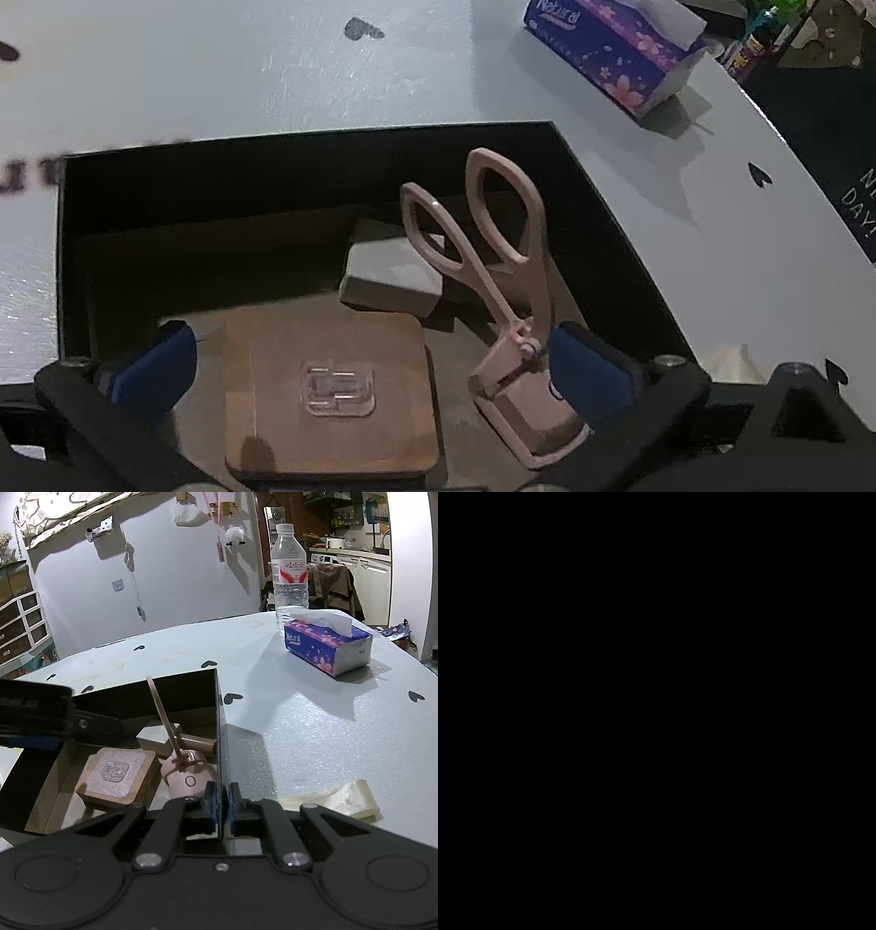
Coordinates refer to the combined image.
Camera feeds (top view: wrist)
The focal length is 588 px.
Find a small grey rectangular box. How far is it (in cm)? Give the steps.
Position in the image: (395, 275)
Opposite edges: (347, 259), (442, 282)
Span in the image = √((442 − 347)² + (282 − 259)²) = 98 px
Actual span ≈ 3.9 cm
Distance from the camera = focal length × actual span / span in the image = 588 × 3.9 / 98 = 23.4 cm
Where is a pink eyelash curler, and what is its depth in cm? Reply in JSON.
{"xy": [536, 274], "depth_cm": 19.1}
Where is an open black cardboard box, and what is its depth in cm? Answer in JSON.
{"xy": [602, 220], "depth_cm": 21.2}
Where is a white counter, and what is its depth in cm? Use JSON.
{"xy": [234, 29], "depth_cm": 34.0}
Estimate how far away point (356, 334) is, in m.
0.210
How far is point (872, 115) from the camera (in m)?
1.011
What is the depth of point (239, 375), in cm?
18.9
